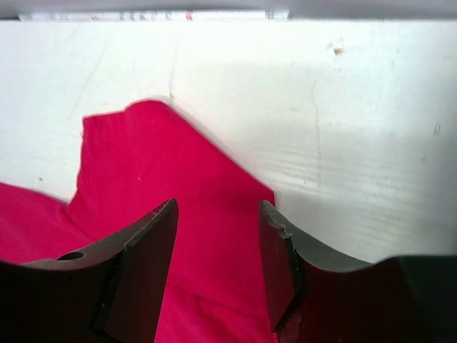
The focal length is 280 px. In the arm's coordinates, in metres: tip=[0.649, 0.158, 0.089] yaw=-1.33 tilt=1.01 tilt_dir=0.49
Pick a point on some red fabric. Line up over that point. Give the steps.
Red fabric: pixel (145, 157)
Spot straight below the gripper: (250, 204)
Offset right in the image ≈ -0.095 m
Offset up in the image ≈ 0.038 m
Image right, in the arm's axes = (cos(yaw), sin(yaw)) = (cos(-1.33), sin(-1.33)) = (0.238, -0.971)
Image up, in the arm's axes = (-sin(yaw), cos(yaw)) = (0.971, 0.238)
Move = offset right · image right + offset up · image up = -0.095 · (0.238, -0.971) + 0.038 · (0.971, 0.238) = (0.014, 0.101) m
Goal = tip + move = (0.649, 0.158) + (0.014, 0.101) = (0.663, 0.259) m
Length of the move = √(0.014² + 0.101²) = 0.102 m
Lined up before moving (within 0.02 m)? 0.102 ≥ 0.02, so no
